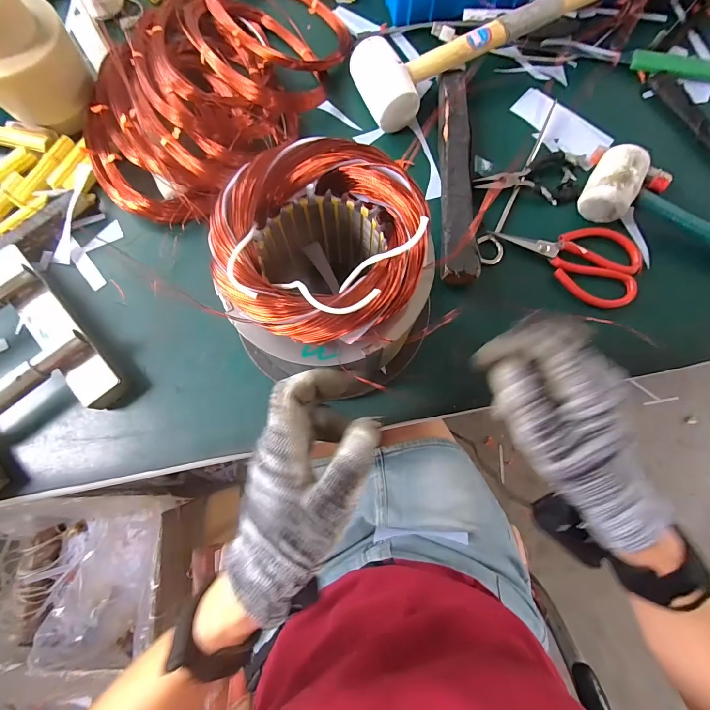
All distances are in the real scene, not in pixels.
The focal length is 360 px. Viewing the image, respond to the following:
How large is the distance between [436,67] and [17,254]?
0.502 meters

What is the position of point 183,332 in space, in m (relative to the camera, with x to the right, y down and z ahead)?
(-0.183, -0.023, 0.384)

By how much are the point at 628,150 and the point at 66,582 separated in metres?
1.189

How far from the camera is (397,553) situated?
1.492 feet

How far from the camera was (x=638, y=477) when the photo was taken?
0.736 feet

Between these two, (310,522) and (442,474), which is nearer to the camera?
(310,522)

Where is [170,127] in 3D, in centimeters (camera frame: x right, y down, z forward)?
(-19.7, -24.4, 38.6)

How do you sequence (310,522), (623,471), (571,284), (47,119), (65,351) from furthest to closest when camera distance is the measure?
(47,119) > (571,284) > (65,351) > (623,471) > (310,522)

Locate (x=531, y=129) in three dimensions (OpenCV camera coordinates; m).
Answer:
(0.210, -0.268, 0.428)

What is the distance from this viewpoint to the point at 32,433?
361 mm

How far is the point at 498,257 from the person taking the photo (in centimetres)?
39.3

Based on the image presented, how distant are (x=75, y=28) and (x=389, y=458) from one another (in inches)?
28.85

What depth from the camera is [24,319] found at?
36.0cm

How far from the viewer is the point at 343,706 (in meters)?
0.214

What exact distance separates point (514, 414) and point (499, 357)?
0.037 metres

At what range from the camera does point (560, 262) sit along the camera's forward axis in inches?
15.13

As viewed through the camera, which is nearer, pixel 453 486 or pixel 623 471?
pixel 623 471

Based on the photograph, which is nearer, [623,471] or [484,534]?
[623,471]

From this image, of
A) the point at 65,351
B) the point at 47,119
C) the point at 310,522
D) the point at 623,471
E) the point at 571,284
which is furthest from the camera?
the point at 47,119

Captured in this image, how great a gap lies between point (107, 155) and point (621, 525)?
0.571 metres

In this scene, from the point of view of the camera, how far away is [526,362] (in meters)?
0.225

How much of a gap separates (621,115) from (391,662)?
64.2cm

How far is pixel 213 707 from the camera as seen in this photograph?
0.483m
